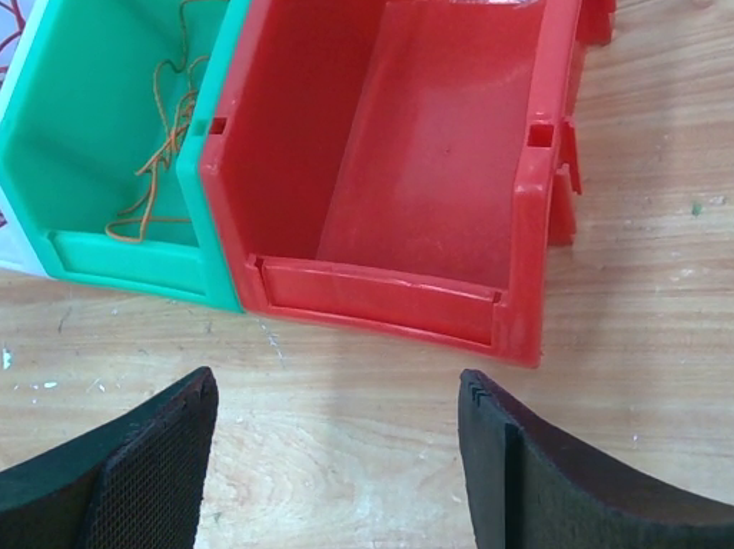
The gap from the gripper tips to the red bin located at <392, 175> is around 150 mm.
